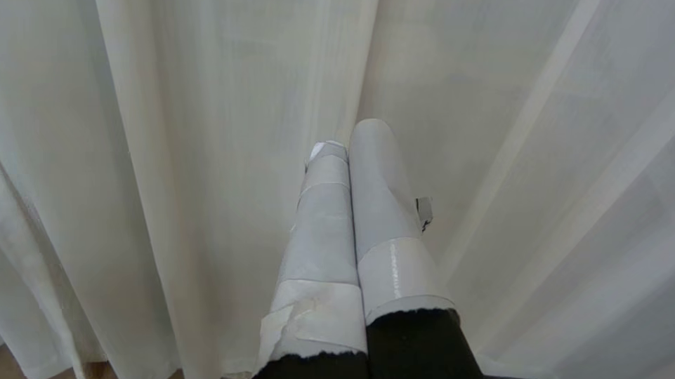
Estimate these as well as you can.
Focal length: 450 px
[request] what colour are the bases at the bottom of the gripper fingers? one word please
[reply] black
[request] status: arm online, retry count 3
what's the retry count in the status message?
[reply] it's 3
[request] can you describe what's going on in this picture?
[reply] two long, pale wrapped fingers with dark bases reach up from the bottom of the frame, side by side. behind them, light fabric hangs in loose folds and fills most of the view. a bit of brown surface shows at the bottom left.
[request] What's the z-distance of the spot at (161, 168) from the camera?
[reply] 54.9 centimetres
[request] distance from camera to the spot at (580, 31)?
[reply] 45.9 centimetres
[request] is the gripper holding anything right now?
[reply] no, it doesn't look like it's holding anything.
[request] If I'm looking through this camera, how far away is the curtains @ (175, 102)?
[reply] 51.4 centimetres
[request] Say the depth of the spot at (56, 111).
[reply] 48.1 centimetres
